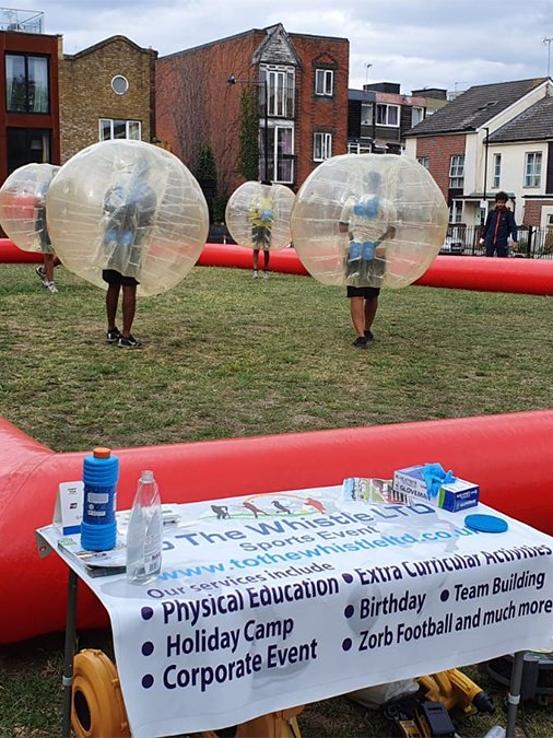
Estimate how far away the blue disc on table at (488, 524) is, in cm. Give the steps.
Edge pixels: (463, 521), (508, 525)
True span ≈ 15.7 cm
Apparent span = √((508 - 463)² + (525 - 521)²) = 45 px
Focal length ≈ 920 px
Depth = focal length × true span / apparent span = 920 × 15.7 / 45 = 321.0 cm
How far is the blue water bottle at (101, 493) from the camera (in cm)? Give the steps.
Edge pixels: (101, 447), (98, 552)
True span ≈ 31.1 cm
Apparent span = √((101 - 98)² + (552 - 447)²) = 105 px
Depth = focal length × true span / apparent span = 920 × 31.1 / 105 = 272.5 cm
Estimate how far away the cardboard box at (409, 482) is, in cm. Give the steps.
Edge pixels: (394, 471), (432, 503)
True span ≈ 18.5 cm
Apparent span = √((432 - 394)² + (503 - 471)²) = 50 px
Depth = focal length × true span / apparent span = 920 × 18.5 / 50 = 340.4 cm
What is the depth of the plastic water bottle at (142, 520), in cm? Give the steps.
Edge pixels: (145, 470), (141, 583)
True span ≈ 32.2 cm
Apparent span = √((145 - 141)² + (583 - 470)²) = 113 px
Depth = focal length × true span / apparent span = 920 × 32.2 / 113 = 262.2 cm
